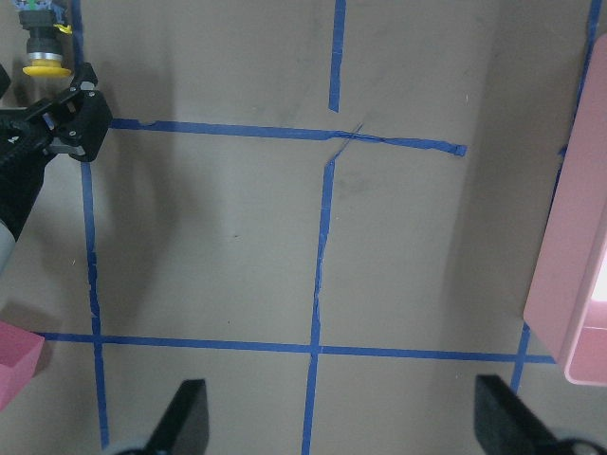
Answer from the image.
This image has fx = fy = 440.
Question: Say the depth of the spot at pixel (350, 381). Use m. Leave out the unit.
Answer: 0.51

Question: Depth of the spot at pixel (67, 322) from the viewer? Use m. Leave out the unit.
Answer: 0.49

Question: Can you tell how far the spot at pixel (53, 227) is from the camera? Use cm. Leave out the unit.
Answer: 46

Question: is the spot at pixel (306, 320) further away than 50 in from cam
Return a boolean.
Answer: False

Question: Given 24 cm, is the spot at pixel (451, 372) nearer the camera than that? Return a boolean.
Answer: False

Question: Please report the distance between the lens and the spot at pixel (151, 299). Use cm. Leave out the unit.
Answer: 48

